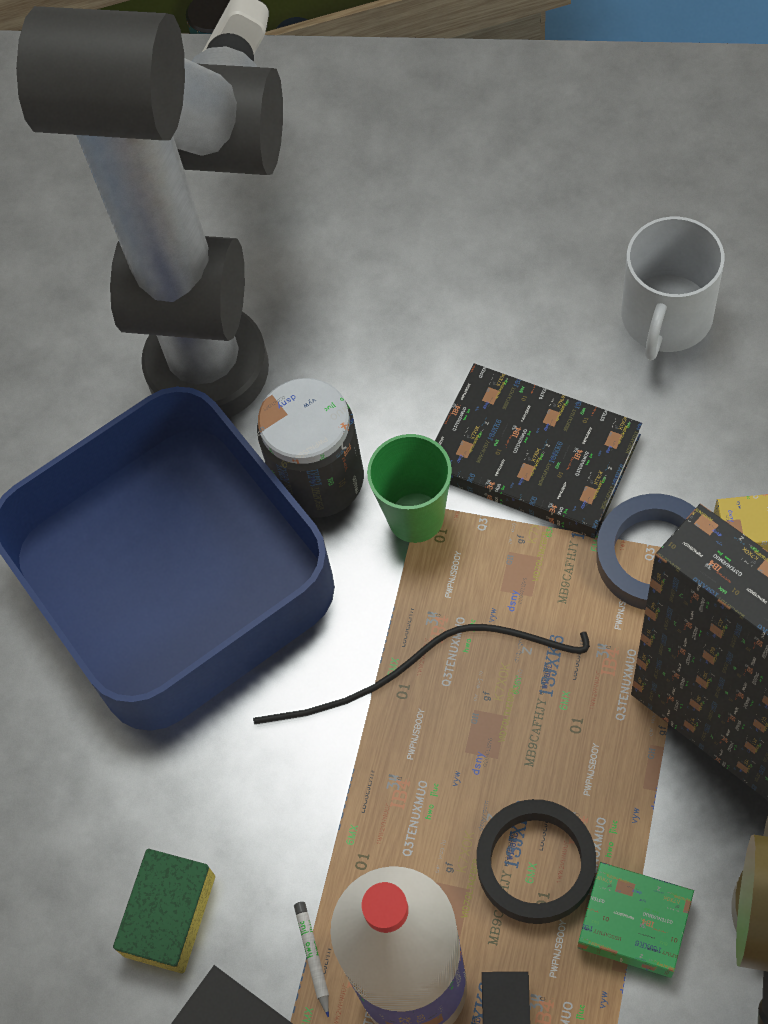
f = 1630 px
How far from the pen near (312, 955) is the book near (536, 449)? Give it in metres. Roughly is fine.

0.5 m

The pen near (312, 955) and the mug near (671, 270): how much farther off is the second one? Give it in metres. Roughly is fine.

0.3 m

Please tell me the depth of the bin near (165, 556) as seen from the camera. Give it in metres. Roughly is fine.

1.5 m

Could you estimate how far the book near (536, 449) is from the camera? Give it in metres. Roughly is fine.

1.5 m

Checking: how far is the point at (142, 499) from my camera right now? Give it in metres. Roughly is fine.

1.6 m

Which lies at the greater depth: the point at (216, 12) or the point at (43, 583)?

the point at (216, 12)

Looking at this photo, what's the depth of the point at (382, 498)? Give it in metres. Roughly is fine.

1.4 m

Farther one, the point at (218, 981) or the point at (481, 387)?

the point at (481, 387)

